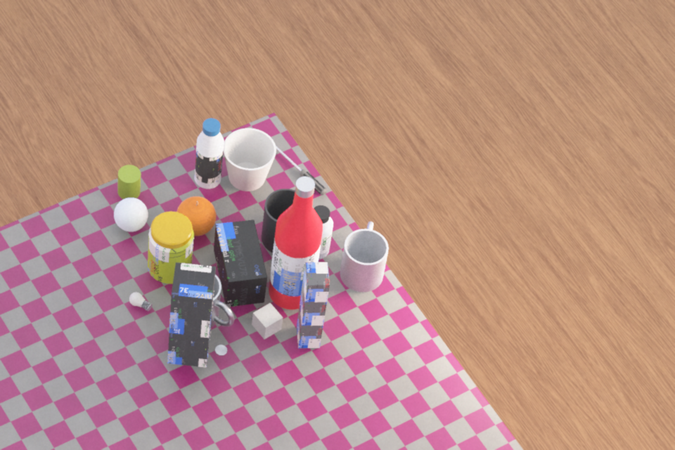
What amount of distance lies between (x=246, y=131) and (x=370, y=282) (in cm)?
35.4

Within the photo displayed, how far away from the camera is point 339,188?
4.556m

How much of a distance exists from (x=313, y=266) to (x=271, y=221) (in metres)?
0.203

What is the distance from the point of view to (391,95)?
471.9 centimetres

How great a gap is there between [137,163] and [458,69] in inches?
29.93

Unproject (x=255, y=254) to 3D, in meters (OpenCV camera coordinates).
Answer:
(-0.137, 0.050, 3.600)

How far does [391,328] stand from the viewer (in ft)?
11.914

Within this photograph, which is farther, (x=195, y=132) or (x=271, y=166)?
(x=195, y=132)

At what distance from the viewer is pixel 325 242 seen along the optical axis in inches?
144.39

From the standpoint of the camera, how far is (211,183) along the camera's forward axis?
3758 mm

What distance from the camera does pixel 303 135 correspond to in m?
4.630

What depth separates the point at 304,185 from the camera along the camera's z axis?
3.413m

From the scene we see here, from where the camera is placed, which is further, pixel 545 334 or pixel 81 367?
pixel 545 334

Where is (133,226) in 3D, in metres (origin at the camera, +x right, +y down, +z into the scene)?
(-0.346, 0.002, 3.663)

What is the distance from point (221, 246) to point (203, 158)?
0.182 m

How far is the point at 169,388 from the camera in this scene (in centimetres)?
352.1
